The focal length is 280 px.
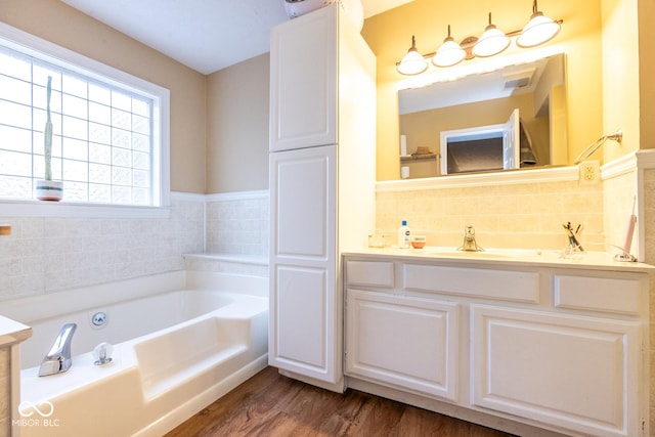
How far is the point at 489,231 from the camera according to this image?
1733 mm

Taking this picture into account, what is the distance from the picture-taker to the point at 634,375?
1.07 metres

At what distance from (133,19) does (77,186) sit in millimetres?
1352

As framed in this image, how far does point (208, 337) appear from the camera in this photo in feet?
5.84

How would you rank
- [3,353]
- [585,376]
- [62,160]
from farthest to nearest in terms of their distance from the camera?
[62,160] → [585,376] → [3,353]

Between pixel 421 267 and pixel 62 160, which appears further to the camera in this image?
pixel 62 160

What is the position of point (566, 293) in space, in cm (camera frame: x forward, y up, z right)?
(116, -30, 97)

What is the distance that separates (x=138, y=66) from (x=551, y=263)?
3.23 meters

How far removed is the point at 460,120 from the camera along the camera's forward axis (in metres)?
1.85

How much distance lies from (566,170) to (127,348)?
247 centimetres

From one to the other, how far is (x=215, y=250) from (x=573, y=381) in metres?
2.82

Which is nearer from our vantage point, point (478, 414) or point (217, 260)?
point (478, 414)

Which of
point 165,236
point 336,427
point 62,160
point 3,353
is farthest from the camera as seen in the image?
point 165,236

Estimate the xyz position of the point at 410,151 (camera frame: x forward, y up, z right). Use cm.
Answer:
(198, 46, 58)

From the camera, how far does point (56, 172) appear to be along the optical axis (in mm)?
2057

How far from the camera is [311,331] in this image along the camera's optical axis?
5.32 ft

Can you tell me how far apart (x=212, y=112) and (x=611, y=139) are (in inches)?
124

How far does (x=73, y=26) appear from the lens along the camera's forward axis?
204 centimetres

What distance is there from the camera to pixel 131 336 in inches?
85.7

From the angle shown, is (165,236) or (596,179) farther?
(165,236)

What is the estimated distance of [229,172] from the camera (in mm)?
2877

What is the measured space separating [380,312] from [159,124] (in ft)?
8.36

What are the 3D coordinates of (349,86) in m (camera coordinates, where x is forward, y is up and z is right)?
(1.69, 0.79, 0.13)
